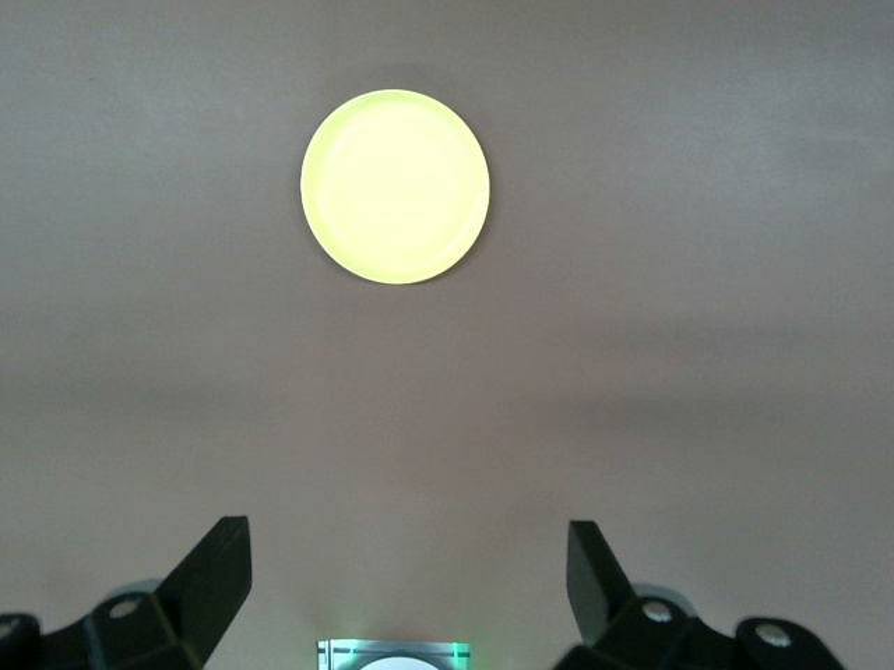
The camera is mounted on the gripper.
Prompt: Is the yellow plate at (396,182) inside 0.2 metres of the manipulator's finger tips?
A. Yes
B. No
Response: B

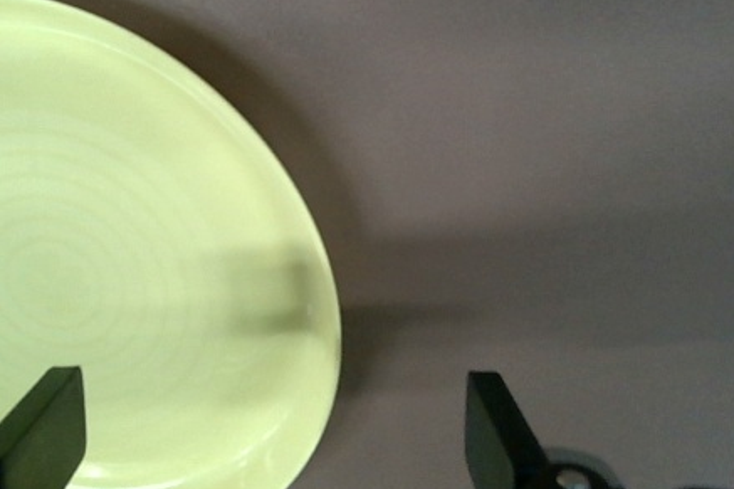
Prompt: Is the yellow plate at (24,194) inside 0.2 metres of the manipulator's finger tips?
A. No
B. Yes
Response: B

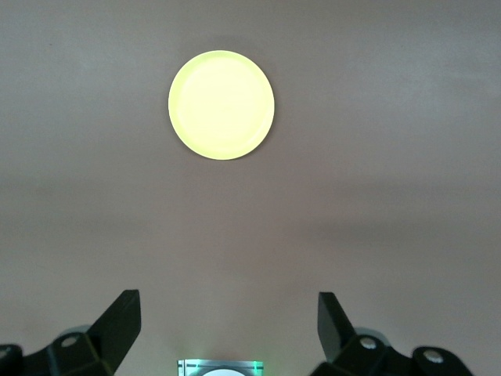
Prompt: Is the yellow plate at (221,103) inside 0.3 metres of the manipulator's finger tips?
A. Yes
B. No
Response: B

